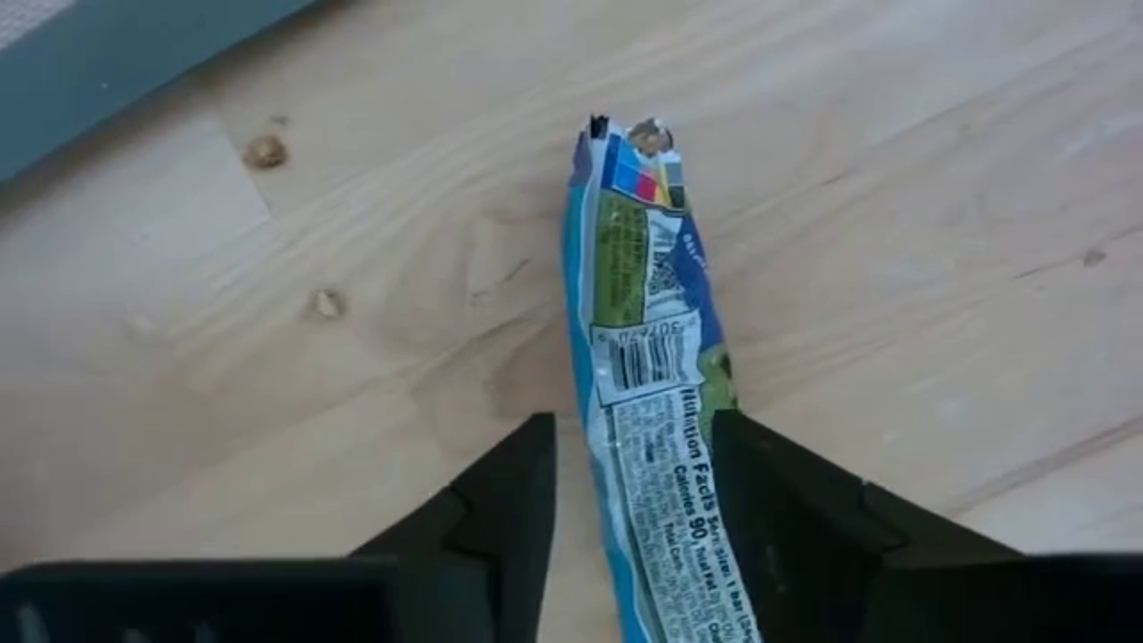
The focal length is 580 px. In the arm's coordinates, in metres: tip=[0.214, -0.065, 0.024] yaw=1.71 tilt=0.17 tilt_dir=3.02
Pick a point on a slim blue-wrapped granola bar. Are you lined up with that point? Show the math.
Slim blue-wrapped granola bar: pixel (649, 350)
Going straight down, the gripper lands at: (629, 428)
Offset right in the image ~ 0.004 m
Offset up in the image ~ 0.014 m
Image right, in the arm's axes = (cos(yaw), sin(yaw)) = (cos(1.71), sin(1.71)) = (-0.139, 0.990)
Image up, in the arm's axes = (-sin(yaw), cos(yaw)) = (-0.990, -0.139)
Move = offset right * image right + offset up * image up = 0.004 * (-0.139, 0.990) + 0.014 * (-0.990, -0.139) = (-0.014, 0.002) m
New position = tip + move = (0.214, -0.065) + (-0.014, 0.002) = (0.200, -0.063) m
Length of the move = sqrt((-0.014)**2 + 0.002**2) = 0.014 m
Lined up (within 0.02 m)? 0.014 < 0.02, so yes
